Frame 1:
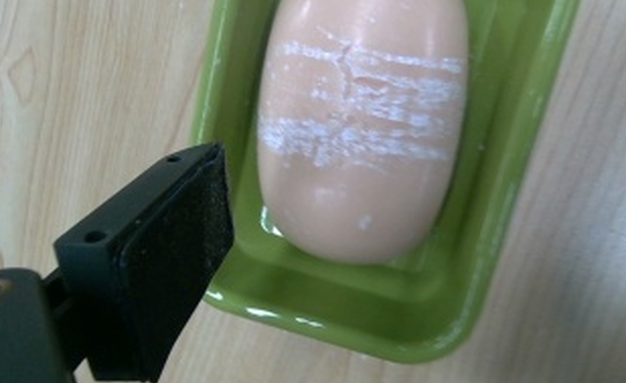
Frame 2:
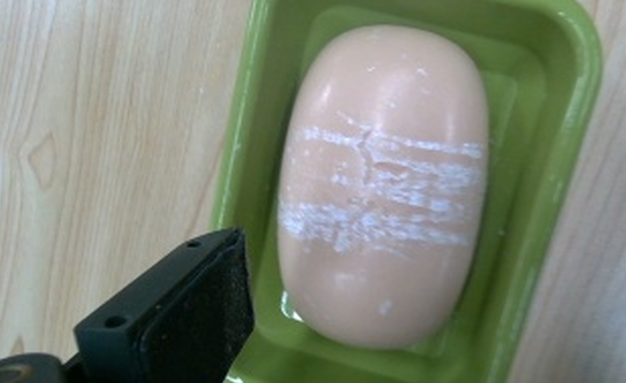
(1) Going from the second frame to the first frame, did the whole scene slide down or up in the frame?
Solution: up
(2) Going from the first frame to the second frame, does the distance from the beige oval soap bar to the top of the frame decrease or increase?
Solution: increase
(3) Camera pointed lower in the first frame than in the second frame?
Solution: yes
